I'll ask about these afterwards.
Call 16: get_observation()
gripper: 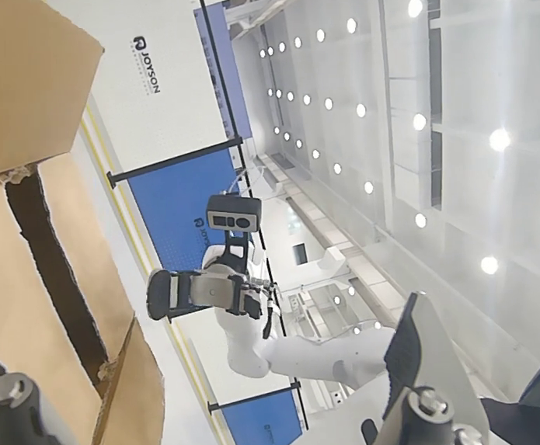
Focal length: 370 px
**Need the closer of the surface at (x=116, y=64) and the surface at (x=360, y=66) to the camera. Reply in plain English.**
The surface at (x=116, y=64) is closer.

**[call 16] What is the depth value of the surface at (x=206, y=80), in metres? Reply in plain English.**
That's 2.9 m.

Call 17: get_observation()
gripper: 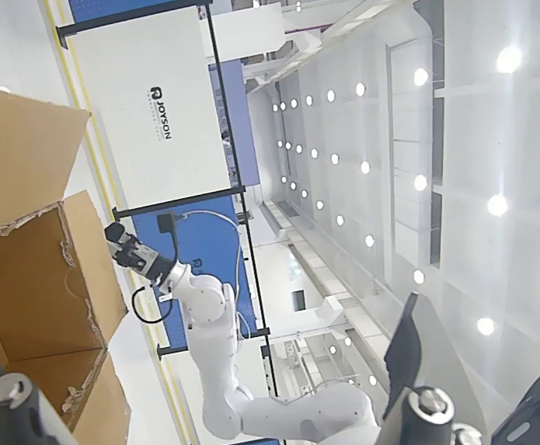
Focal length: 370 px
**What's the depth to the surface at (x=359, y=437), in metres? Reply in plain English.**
Around 0.6 m.

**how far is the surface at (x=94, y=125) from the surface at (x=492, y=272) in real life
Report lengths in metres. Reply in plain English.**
approx 5.7 m

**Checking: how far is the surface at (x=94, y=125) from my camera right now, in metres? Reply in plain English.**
The depth is 2.9 m.

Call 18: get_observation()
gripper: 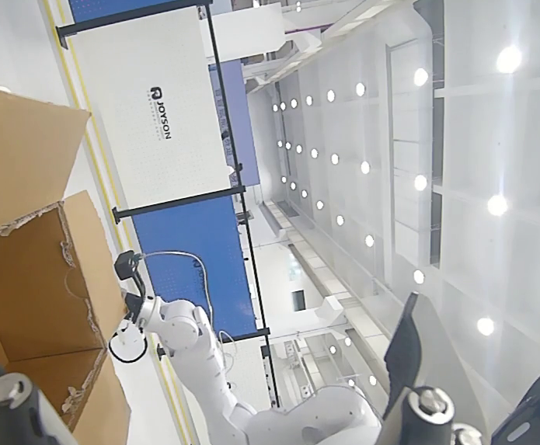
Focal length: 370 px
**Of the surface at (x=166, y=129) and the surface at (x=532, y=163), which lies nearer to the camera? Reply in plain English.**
The surface at (x=166, y=129) is closest.

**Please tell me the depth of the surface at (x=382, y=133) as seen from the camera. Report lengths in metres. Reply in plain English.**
About 7.5 m from the camera.

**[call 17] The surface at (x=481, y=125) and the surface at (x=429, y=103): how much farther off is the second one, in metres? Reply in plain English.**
1.0 m behind.

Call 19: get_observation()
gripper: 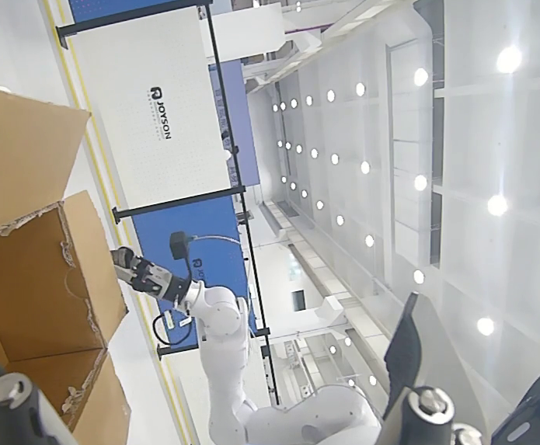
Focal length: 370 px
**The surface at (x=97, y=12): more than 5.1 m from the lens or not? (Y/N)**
N

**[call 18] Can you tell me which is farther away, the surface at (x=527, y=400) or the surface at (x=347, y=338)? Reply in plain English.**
The surface at (x=347, y=338), I'd say.

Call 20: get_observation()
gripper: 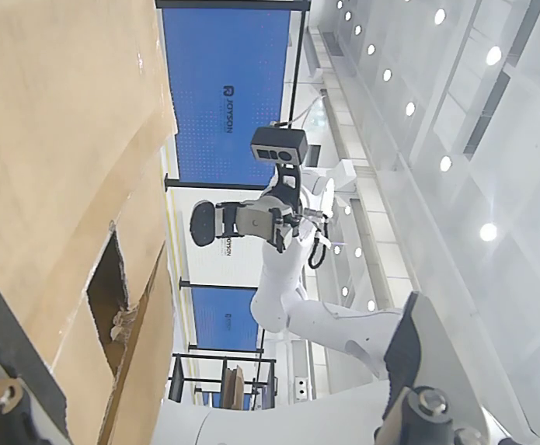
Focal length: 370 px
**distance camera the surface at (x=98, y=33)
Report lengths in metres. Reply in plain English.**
Maybe 0.2 m.

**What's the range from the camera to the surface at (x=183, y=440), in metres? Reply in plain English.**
Looks like 0.5 m.

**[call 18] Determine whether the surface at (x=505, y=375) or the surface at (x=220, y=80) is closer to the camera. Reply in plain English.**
The surface at (x=220, y=80) is in front.

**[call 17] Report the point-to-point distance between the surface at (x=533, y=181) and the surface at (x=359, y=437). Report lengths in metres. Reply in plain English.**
approx 5.7 m

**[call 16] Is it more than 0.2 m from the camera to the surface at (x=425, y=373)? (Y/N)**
N

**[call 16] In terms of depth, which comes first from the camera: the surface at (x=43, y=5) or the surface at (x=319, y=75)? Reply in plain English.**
Closer: the surface at (x=43, y=5)

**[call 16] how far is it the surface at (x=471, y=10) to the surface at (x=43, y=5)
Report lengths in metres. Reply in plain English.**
Just about 6.6 m.

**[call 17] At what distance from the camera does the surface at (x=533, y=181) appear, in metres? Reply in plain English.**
It's roughly 5.2 m from the lens.

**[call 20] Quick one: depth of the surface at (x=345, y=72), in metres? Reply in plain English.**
The depth is 8.2 m.

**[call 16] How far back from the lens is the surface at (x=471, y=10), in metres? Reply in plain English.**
The surface at (x=471, y=10) sits about 5.6 m away.

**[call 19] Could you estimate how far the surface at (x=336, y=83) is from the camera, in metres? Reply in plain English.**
Roughly 8.6 m from the viewpoint.

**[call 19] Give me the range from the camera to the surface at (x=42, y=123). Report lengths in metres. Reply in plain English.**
Somewhere near 0.3 m.

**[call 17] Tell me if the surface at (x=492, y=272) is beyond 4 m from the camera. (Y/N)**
Y

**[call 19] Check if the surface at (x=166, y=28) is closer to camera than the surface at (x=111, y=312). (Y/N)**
N

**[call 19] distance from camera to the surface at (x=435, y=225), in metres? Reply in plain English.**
It's roughly 7.0 m from the lens.

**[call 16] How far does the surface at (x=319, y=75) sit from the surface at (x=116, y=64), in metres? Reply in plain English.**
roughly 6.7 m

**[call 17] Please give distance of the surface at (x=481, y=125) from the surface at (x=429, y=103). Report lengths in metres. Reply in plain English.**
They're about 1.2 m apart.

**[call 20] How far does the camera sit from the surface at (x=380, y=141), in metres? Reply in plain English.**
The camera is 7.8 m from the surface at (x=380, y=141).

